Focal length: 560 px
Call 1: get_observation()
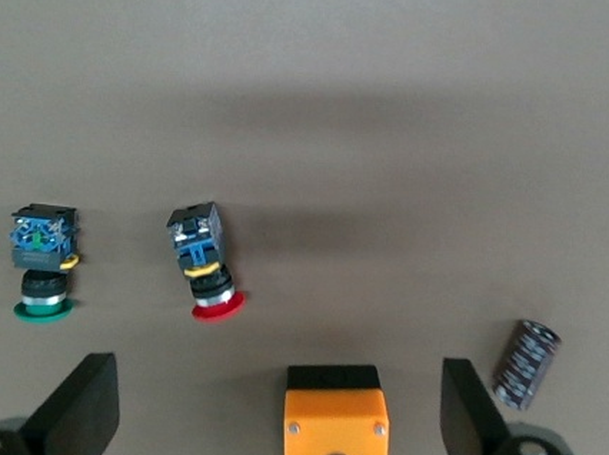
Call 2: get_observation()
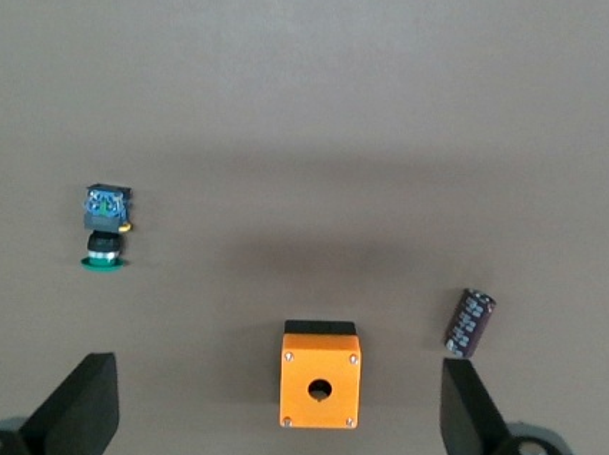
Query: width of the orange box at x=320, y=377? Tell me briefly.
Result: Roughly 73 millimetres.
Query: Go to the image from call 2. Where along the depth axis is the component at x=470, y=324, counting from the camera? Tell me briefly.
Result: Close to 535 millimetres.
